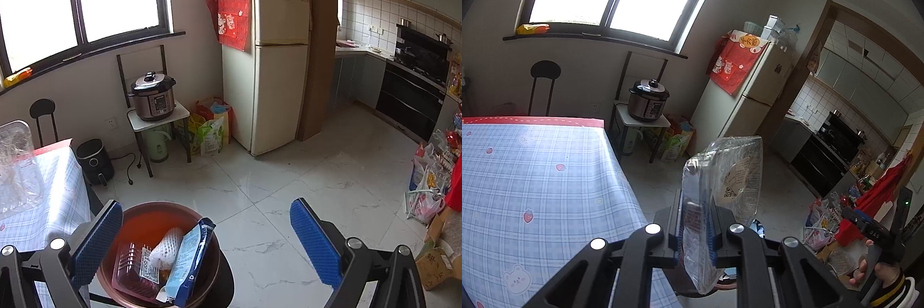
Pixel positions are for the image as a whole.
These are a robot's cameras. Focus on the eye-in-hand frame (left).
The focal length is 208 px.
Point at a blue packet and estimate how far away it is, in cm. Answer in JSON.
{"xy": [189, 257], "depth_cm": 34.0}
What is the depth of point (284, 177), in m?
1.41
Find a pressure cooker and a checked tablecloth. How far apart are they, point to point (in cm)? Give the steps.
Pressure cooker: pixel (153, 97), depth ≈ 120.7 cm
Checked tablecloth: pixel (54, 187), depth ≈ 44.1 cm
Gap in the image plane ≈ 39.6 cm
Depth gap = 120.7 - 44.1 = 76.6 cm
Total distance = sqrt(gap in the image plane^2 + depth gap^2) = sqrt(39.6^2 + 76.6^2) = 86.2 cm
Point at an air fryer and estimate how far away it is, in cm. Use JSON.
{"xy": [95, 161], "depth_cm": 134.9}
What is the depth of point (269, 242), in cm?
101.8
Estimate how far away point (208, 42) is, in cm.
156.3
